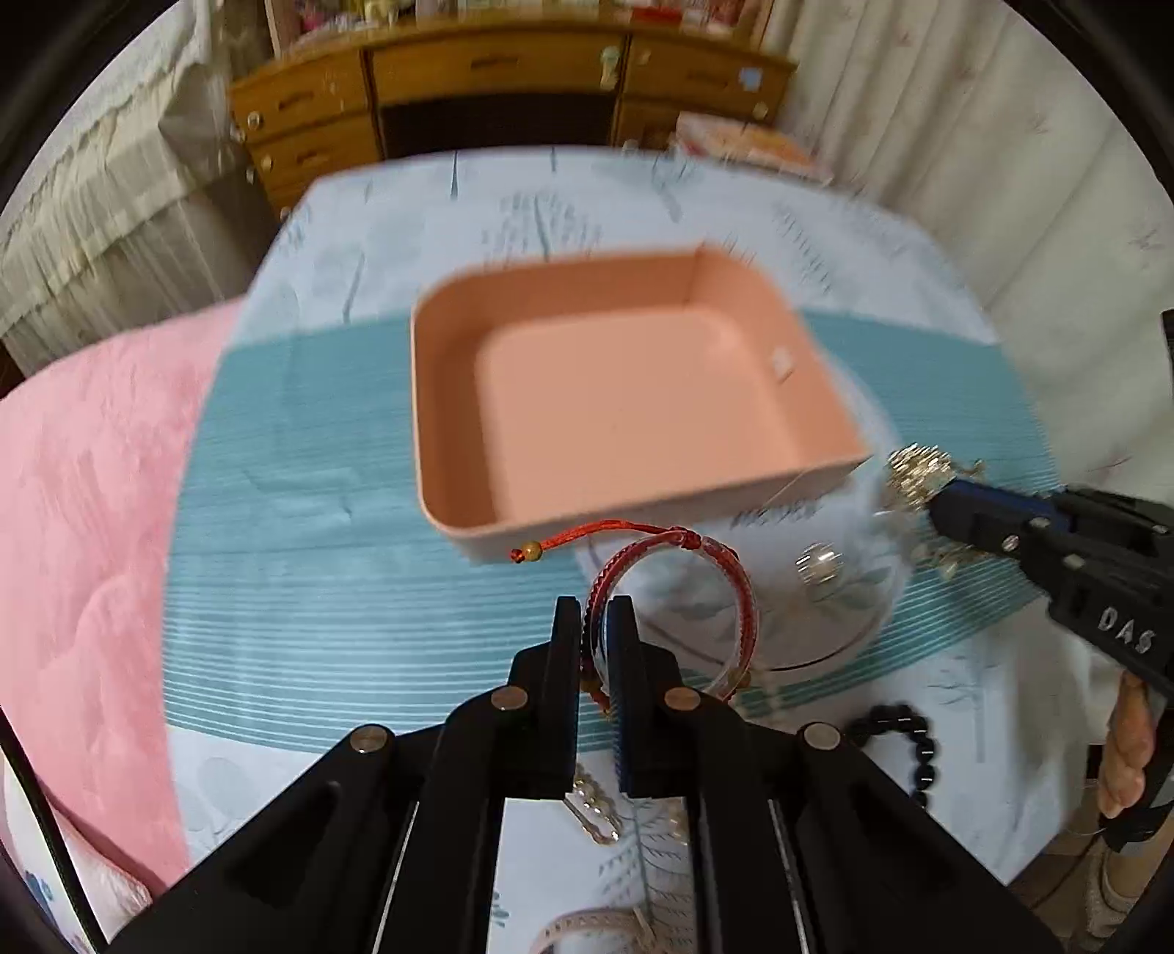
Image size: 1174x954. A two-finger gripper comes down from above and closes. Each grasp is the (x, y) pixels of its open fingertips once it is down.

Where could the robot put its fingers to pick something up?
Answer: [[656, 489], [677, 561]]

